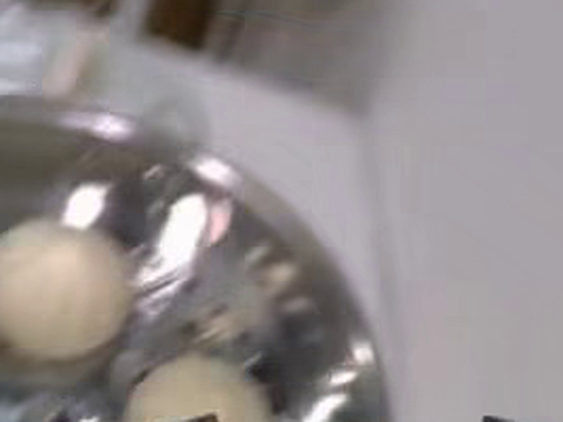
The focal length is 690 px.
Is it the spot at (479,148) or the spot at (60,199) that's farther from the camera? the spot at (479,148)
How far from the camera would you say the spot at (119,226) is, in millimetres? 415 millimeters
Which object has the greater depth, the spot at (226,328) or the spot at (346,83)? the spot at (346,83)
Does the spot at (129,138) fall at a range of less than 200 millimeters from the camera? Yes or no? no
what depth is the spot at (553,279) at
Measure in millimetres. 494 millimeters
Please estimate how far the spot at (346,83) lies from the spot at (60,199). Measure in millimetres. 630 millimeters
